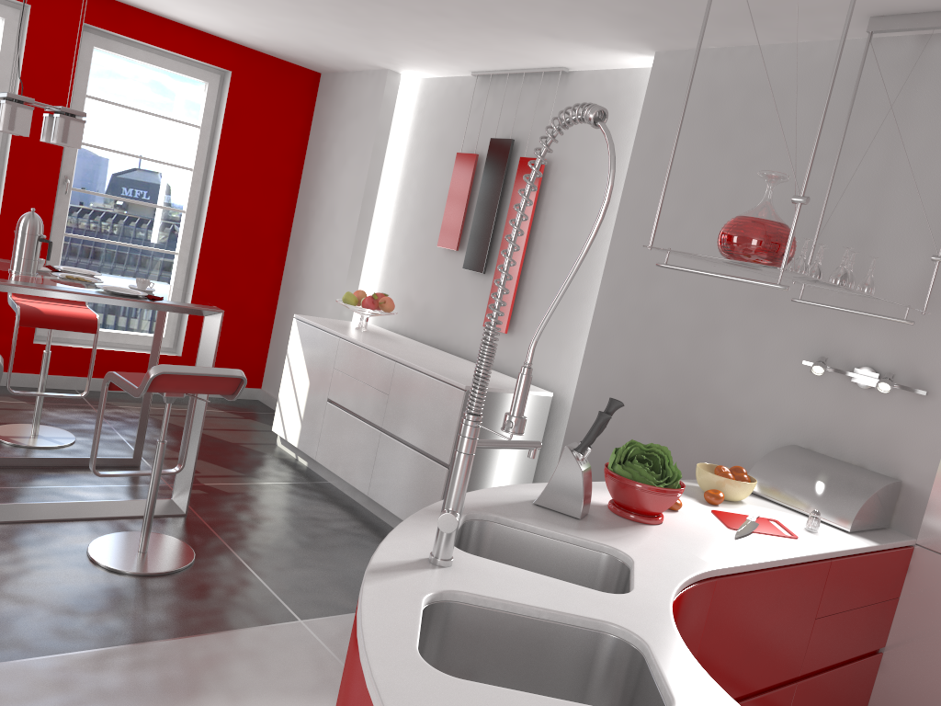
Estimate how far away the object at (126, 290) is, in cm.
359.4
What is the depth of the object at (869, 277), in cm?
269.8
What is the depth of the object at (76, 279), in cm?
368.1
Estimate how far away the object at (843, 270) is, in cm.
258.5
